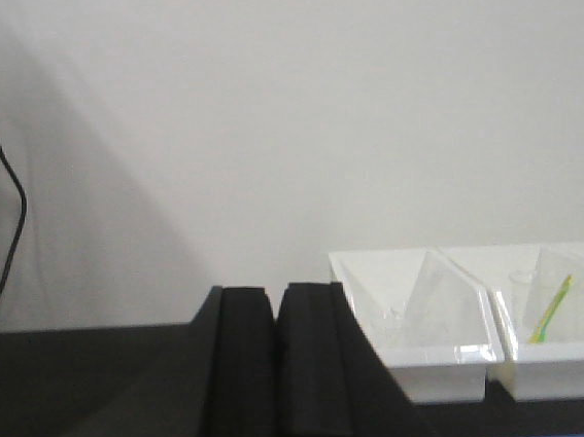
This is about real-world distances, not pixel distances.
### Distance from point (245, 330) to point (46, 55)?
About 78.8 centimetres.

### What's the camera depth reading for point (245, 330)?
About 9.8 centimetres.

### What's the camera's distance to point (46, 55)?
About 74.8 centimetres.

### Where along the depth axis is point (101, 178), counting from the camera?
About 78.0 centimetres.

